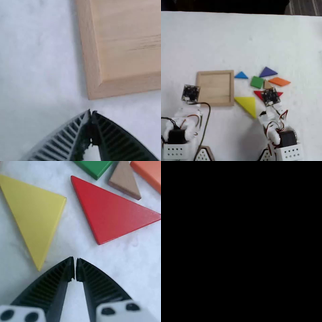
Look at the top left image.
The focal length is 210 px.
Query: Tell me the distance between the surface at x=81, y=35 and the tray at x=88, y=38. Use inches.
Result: 0.2 inches
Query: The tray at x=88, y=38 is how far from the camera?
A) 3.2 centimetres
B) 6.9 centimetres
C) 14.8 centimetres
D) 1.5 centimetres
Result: C
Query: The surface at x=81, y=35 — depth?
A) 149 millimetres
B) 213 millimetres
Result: A
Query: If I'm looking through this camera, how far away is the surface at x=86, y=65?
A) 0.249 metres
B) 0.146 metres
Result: B
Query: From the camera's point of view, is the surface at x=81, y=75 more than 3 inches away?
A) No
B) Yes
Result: B
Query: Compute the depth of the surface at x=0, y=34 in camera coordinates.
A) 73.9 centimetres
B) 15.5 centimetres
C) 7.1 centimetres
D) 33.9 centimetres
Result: B
